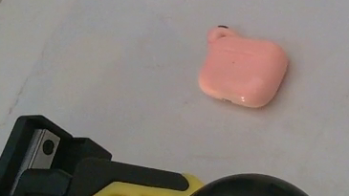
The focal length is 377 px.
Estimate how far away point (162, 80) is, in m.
0.302
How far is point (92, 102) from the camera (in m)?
0.337
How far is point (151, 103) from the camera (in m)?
0.297
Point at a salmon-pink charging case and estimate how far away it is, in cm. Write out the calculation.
Location: (242, 68)
Edge pixels: (231, 101), (251, 38)
Size in pixels = √((251 − 231)² + (101 − 38)²) = 66 px
Real size ≈ 4.3 cm
Distance = focal length × real size / size in pixels = 377 × 4.3 / 66 = 24.6 cm
